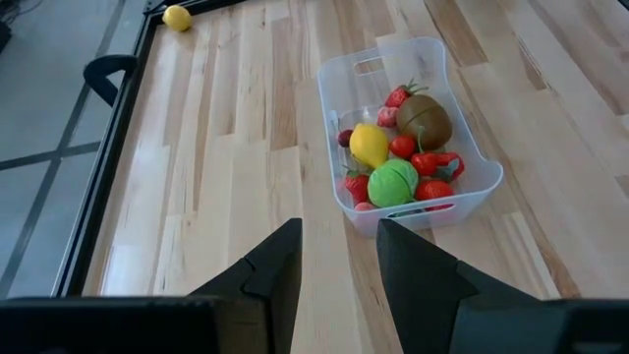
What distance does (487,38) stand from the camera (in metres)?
0.43

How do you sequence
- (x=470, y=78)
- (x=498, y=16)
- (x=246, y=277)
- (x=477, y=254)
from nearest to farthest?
1. (x=246, y=277)
2. (x=477, y=254)
3. (x=470, y=78)
4. (x=498, y=16)

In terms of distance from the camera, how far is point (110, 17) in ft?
8.06

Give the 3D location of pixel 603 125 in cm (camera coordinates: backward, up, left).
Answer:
(-33.4, 5.8, -30.5)

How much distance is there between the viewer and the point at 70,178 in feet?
5.44

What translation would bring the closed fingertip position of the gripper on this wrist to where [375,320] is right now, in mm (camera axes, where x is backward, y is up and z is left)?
(-180, -109, -44)

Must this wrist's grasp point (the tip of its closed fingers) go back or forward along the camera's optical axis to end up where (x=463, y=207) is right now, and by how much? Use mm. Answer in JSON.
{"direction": "forward", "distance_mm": 172}

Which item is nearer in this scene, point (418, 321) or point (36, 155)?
point (418, 321)

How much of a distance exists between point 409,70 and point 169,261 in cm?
36.2

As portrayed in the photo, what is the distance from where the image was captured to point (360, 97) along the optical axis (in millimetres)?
424

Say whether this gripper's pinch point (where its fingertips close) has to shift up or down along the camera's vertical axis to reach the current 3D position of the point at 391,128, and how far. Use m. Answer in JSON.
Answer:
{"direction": "up", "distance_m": 0.080}

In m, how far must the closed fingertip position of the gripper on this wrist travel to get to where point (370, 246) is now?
0.23

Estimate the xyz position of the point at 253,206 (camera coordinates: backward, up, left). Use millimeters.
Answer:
(-377, -30, 76)

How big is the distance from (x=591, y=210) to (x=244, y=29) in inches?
21.83

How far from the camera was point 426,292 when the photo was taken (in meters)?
0.07

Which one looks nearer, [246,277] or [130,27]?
[246,277]

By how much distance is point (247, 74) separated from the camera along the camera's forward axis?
498mm

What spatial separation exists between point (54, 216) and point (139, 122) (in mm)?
1481

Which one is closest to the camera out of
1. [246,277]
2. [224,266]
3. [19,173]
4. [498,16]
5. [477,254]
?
[246,277]

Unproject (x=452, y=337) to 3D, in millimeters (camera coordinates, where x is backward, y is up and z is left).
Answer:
(-61, -31, -26)

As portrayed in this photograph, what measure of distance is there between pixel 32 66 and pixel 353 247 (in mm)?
3067

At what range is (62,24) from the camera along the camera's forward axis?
2570 millimetres

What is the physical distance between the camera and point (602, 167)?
313 mm

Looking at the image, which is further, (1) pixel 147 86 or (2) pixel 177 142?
(1) pixel 147 86

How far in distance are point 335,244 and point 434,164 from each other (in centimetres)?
12.8

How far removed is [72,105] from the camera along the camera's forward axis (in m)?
1.99

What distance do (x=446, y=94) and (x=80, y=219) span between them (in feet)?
1.62
